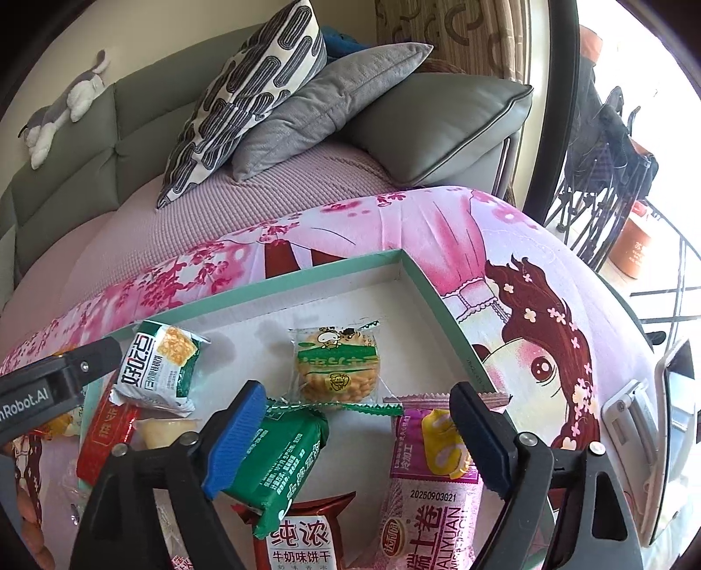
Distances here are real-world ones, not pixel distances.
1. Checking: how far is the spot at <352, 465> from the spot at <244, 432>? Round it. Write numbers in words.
eight centimetres
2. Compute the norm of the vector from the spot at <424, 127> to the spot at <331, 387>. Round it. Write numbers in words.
thirty-eight centimetres
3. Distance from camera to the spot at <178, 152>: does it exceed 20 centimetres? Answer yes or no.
yes
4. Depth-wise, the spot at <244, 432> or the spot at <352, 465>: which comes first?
the spot at <244, 432>
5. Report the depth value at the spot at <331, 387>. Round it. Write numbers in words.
fourteen centimetres
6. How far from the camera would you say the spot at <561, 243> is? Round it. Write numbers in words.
twenty-five centimetres
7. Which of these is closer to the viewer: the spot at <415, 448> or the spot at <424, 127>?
the spot at <415, 448>
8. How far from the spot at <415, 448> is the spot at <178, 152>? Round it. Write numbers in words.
fifty-one centimetres
